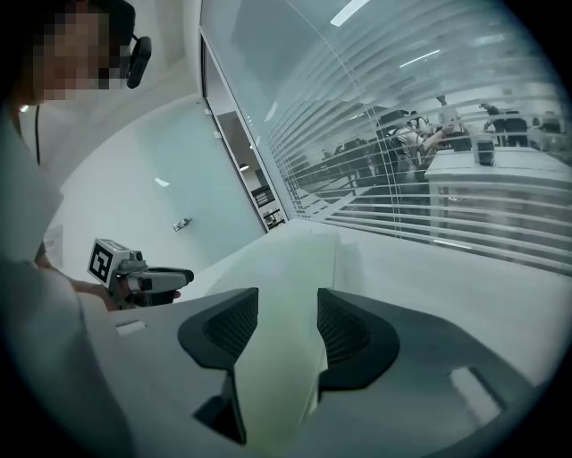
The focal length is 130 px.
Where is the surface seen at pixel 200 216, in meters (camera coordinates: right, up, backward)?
(-0.904, 0.077, -1.264)

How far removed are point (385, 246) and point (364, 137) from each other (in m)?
0.22

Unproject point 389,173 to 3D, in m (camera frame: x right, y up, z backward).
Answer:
(0.193, 0.094, -0.212)

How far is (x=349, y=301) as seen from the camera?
0.07 meters

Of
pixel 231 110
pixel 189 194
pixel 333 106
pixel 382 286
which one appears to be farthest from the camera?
pixel 231 110

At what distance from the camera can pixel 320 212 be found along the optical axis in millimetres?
483

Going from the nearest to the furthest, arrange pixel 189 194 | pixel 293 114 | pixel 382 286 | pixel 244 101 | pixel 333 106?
pixel 382 286 → pixel 333 106 → pixel 293 114 → pixel 244 101 → pixel 189 194

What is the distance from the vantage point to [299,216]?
64.2 cm

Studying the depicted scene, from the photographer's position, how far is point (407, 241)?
0.22 m

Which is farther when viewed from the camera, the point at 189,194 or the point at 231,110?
the point at 231,110

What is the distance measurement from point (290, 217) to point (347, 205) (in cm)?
40.8

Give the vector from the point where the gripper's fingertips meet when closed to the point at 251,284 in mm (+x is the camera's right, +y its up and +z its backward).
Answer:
(-63, -66, -141)

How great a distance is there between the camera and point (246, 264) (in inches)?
14.55

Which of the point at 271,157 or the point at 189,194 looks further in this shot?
the point at 189,194

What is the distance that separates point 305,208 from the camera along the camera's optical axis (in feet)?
1.86

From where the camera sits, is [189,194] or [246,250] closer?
[246,250]

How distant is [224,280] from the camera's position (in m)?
0.33

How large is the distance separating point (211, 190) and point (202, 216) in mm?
287

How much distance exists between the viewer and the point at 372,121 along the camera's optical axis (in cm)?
18.4

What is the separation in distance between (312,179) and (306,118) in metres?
0.19

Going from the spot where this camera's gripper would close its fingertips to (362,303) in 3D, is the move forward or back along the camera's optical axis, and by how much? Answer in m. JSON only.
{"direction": "back", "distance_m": 0.045}

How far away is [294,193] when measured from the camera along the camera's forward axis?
0.58 metres

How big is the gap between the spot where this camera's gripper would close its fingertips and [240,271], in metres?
0.26

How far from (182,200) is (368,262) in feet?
5.16

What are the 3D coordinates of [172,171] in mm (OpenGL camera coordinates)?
(-1179, 533, -1079)

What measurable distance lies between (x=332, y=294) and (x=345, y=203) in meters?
0.32

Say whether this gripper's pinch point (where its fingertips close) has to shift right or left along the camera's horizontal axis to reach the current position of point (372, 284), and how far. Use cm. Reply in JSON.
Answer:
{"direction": "right", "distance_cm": 13.7}
